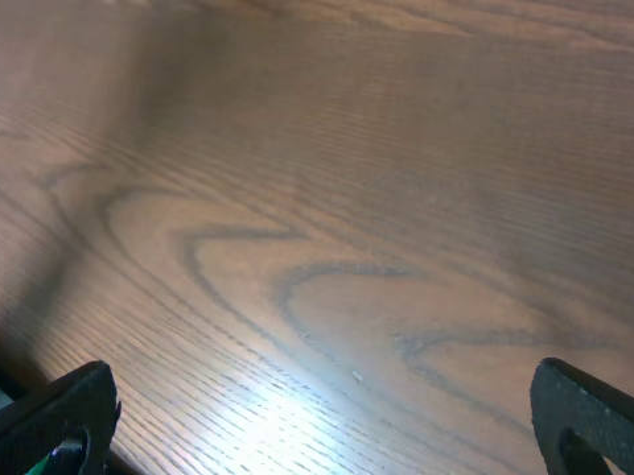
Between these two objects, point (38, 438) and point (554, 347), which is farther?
point (554, 347)

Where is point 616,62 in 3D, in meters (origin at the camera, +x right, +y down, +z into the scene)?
(0.187, -0.109, 0.264)

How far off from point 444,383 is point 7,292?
1.330 ft

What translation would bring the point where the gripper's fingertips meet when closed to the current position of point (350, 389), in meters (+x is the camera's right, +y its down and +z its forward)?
(0.021, 0.061, 0.172)

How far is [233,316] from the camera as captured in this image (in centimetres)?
31.2

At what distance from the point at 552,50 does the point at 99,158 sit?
1.291ft

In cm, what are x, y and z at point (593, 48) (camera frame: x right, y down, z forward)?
(17.8, -12.2, 27.2)

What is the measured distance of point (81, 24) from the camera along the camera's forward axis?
1.627 feet

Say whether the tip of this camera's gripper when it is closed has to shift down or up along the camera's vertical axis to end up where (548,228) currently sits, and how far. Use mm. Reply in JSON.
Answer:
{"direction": "up", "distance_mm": 39}

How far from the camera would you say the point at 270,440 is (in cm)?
27.6

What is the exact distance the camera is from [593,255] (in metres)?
0.239

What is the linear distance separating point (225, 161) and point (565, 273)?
25.9cm

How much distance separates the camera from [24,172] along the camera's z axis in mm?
452

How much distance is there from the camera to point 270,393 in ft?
0.934

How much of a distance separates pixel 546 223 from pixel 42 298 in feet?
1.356

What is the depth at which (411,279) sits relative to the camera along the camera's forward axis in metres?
0.273

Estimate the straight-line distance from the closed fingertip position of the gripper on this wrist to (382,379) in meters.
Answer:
0.179

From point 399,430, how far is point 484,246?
0.121 m

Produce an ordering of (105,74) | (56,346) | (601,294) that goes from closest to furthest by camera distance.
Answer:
1. (601,294)
2. (56,346)
3. (105,74)

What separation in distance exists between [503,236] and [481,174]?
0.143 ft

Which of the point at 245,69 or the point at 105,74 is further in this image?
the point at 105,74

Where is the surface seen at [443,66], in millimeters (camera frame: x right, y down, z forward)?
(91, -123, 307)

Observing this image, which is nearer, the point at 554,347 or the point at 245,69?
the point at 554,347

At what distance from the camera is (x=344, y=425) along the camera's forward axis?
0.262 metres

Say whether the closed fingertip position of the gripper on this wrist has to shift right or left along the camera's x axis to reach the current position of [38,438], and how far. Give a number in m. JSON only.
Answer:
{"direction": "left", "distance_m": 0.046}

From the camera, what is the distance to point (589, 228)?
0.244m

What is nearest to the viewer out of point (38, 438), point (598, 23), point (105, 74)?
point (38, 438)
